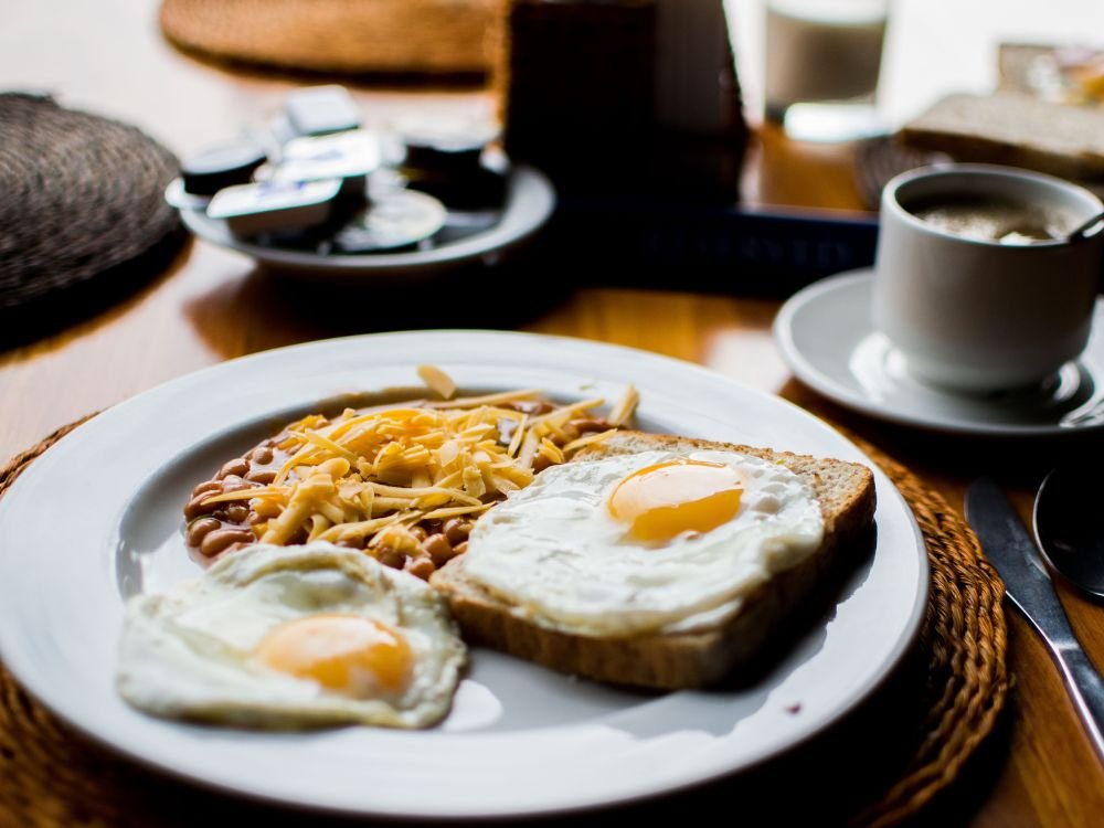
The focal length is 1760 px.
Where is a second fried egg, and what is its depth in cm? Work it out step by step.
Location: (293, 641)
Edges: (120, 648), (462, 645)
Size in pixels = sqrt((462 - 120)^2 + (648 - 645)^2) = 342 px
Real size: about 8.9 cm
Distance from the camera = focal length * real size / size in pixels = 1760 * 8.9 / 342 = 45.8 cm
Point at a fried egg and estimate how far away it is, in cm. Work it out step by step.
Location: (645, 539)
Edges: (463, 565), (820, 512)
Size in pixels = sqrt((820 - 463)^2 + (565 - 512)^2) = 361 px
Real size: about 10.3 cm
Distance from the camera = focal length * real size / size in pixels = 1760 * 10.3 / 361 = 50.2 cm
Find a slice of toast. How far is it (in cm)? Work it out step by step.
Location: (694, 644)
Edges: (476, 644), (870, 521)
Size in pixels = sqrt((870 - 476)^2 + (644 - 521)^2) = 413 px
Real size: about 11.2 cm
Distance from the camera = focal length * real size / size in pixels = 1760 * 11.2 / 413 = 47.7 cm
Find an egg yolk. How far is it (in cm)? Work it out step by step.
Location: (340, 654)
Edges: (262, 641), (412, 666)
Size in pixels = sqrt((412 - 262)^2 + (666 - 641)^2) = 152 px
Real size: about 4.0 cm
Distance from the camera = focal length * real size / size in pixels = 1760 * 4.0 / 152 = 46.3 cm
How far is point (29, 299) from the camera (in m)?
0.680
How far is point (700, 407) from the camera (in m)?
0.601
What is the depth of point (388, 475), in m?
0.551
